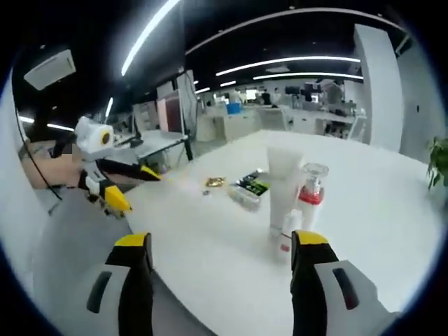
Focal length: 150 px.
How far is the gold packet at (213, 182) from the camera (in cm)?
55.3
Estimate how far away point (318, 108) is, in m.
3.182
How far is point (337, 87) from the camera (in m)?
2.676
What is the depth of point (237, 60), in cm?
380.2
